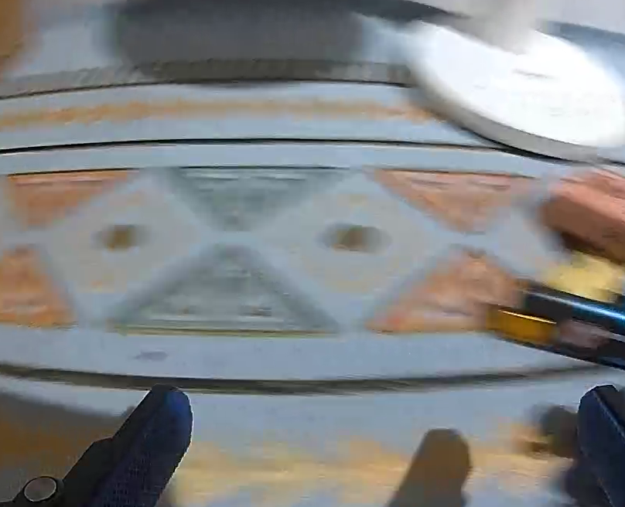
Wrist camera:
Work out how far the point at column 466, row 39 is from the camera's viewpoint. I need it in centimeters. 29.0 cm, roughly.
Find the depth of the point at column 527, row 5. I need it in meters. 0.254 m or so.
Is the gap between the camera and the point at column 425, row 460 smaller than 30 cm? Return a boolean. true
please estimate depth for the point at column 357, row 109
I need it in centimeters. The depth is 25.6 cm.
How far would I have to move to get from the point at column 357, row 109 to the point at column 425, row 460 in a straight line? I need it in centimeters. 18.8 cm or so.
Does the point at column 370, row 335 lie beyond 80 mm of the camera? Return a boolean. true
